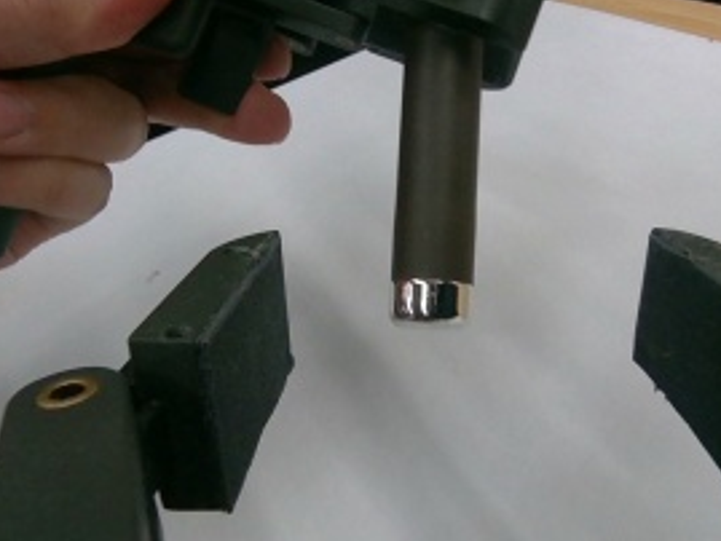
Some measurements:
In camera coordinates, the point at (x=505, y=52) has a depth of 140 millimeters.
Along the camera's viewing axis, the point at (x=612, y=68) is 360 millimeters out.
Between the point at (x=604, y=328) and the point at (x=205, y=464), the object deeper in the scene is the point at (x=604, y=328).
Between the point at (x=612, y=68) and the point at (x=604, y=328), the distance is 224 millimeters.
